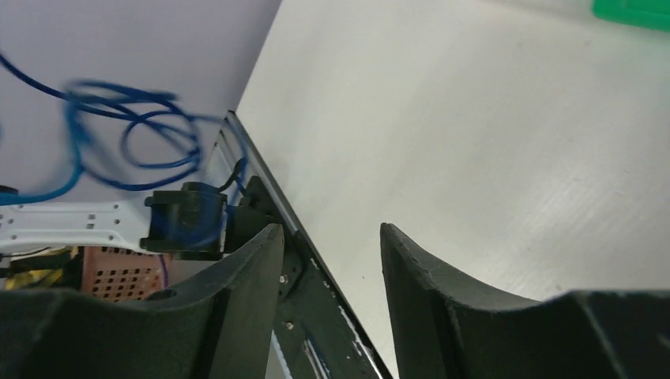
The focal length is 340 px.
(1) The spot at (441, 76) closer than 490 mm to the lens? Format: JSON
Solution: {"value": true}
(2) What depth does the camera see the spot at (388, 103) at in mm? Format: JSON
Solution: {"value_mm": 341}
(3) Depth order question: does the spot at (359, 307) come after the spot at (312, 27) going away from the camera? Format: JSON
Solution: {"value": false}
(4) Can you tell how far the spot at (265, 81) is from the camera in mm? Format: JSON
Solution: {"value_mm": 563}
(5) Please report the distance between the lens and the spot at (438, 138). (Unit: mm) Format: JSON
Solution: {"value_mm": 290}
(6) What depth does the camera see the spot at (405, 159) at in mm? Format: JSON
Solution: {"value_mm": 314}
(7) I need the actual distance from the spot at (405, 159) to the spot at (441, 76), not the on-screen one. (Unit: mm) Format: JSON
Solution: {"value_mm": 78}
